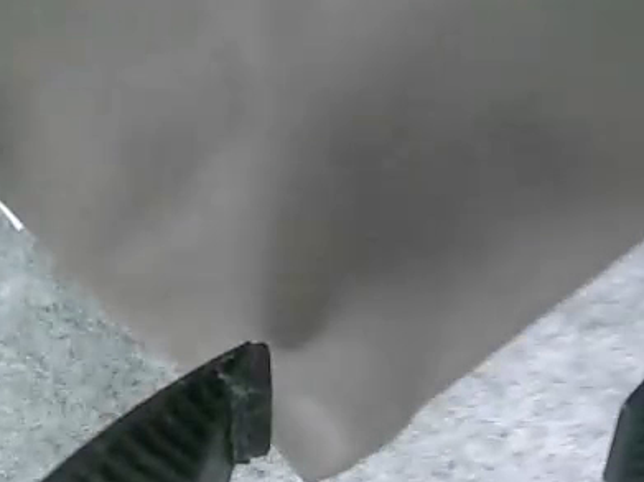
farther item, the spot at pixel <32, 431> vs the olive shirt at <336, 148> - the spot at pixel <32, 431>
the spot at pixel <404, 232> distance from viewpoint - 15.7 cm
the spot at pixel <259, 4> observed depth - 13.7 cm
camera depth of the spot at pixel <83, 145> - 14.9 cm
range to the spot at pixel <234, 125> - 14.7 cm
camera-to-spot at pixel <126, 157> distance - 15.0 cm
